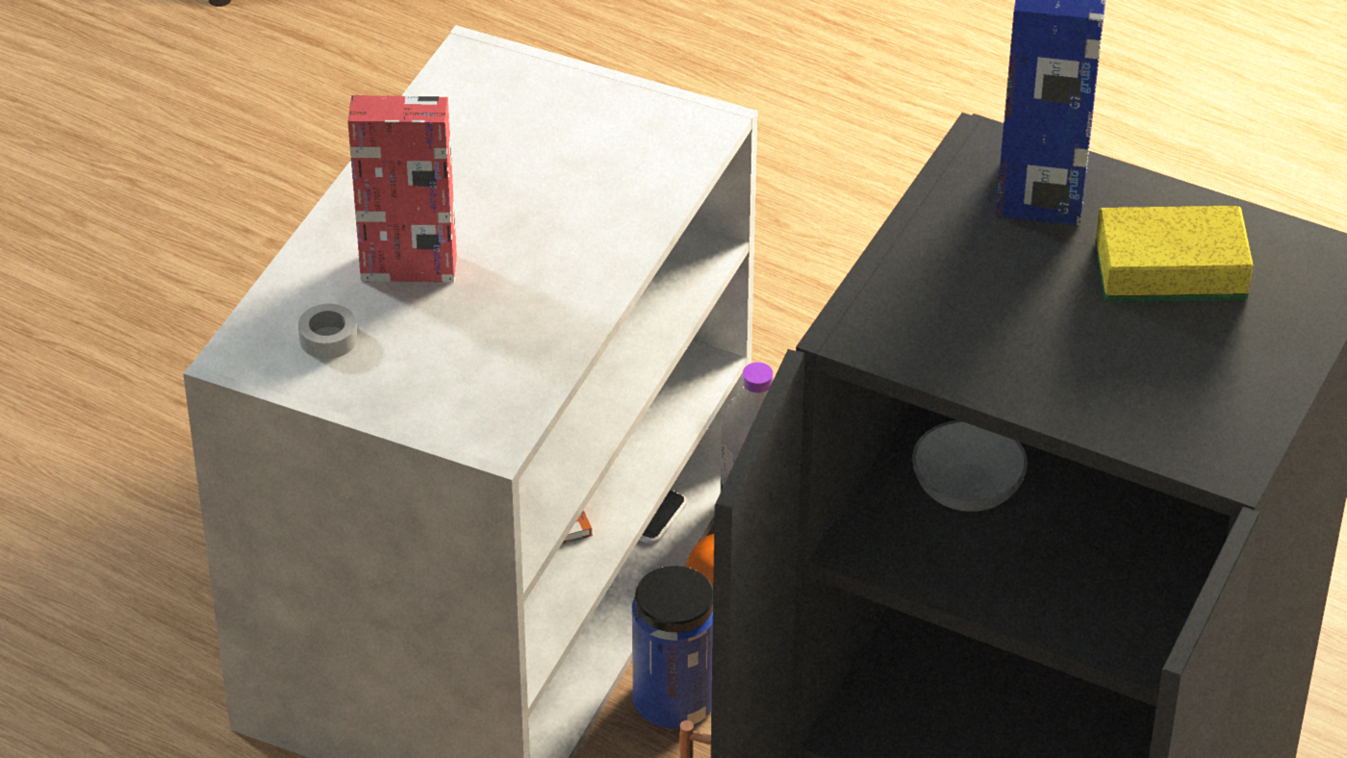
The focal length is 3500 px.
Query: which is deeper the spot at pixel (659, 529) or the spot at pixel (770, 518)
Result: The spot at pixel (659, 529).
Query: How far back from the lens is the jar near (673, 646)? Give it in centimetres. Roughly is fine. Write numbers in words.
Result: Three hundred twenty-nine centimetres.
Query: Camera distance of the sponge near (1173, 254)? Give it in centimetres. Roughly is fine. Write numbers in words.
Result: Two hundred seventy-three centimetres.
Query: What's the z-distance of the box near (403, 188) from the camera? Give it in centimetres. Roughly is fine. Write numbers in words.
Result: Three hundred five centimetres.
Query: How far from the camera would you say the spot at pixel (981, 442) is? Give it in centimetres. Roughly is fine. Write numbers in words.
Result: Two hundred ninety-four centimetres.
Query: Give me the direct distance from the jar near (673, 646) to the sponge near (1173, 254). Give it in centimetres. Roughly is fine. Write numbers in words.
Result: Seventy-six centimetres.
